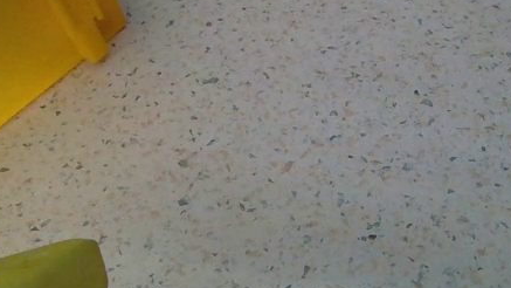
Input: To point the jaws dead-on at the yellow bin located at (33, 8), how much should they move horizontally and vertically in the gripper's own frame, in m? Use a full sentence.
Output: Move the gripper 0.118 m to the left and 0.022 m up.
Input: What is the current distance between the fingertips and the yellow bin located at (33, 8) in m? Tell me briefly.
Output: Approximately 0.162 m.
